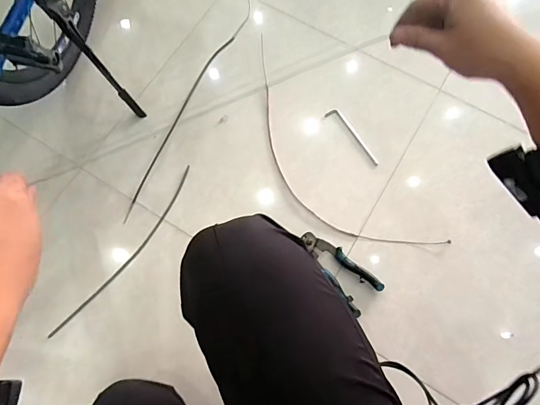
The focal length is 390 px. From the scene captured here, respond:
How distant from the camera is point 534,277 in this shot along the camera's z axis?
0.769 meters

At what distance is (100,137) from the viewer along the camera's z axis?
0.901m

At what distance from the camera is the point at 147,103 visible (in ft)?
2.978

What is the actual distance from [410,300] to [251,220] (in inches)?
18.18

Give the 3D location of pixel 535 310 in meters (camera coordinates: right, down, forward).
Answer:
(0.523, 0.213, 0.762)

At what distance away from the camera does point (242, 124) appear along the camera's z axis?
901 millimetres

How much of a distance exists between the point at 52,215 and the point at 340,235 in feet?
2.028

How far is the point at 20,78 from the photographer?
2.407ft

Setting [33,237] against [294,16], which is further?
[294,16]

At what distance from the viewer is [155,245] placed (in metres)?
0.812

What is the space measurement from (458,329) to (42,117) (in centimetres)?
102.5

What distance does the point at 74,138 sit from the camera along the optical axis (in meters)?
0.902

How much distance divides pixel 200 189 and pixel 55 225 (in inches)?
12.46

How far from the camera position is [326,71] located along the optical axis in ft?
3.074

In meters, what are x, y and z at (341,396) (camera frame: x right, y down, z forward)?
(0.070, 0.191, 0.381)

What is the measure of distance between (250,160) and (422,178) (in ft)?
1.253

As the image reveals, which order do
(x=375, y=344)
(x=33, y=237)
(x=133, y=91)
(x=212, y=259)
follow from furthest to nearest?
(x=133, y=91) > (x=375, y=344) > (x=212, y=259) > (x=33, y=237)

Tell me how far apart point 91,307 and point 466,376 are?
0.741 m

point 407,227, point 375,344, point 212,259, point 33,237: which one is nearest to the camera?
point 33,237

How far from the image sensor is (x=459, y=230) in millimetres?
822

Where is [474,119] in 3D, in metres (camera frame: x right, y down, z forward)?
(0.456, -0.186, 0.863)

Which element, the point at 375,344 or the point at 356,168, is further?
the point at 356,168

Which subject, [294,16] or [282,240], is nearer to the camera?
[282,240]
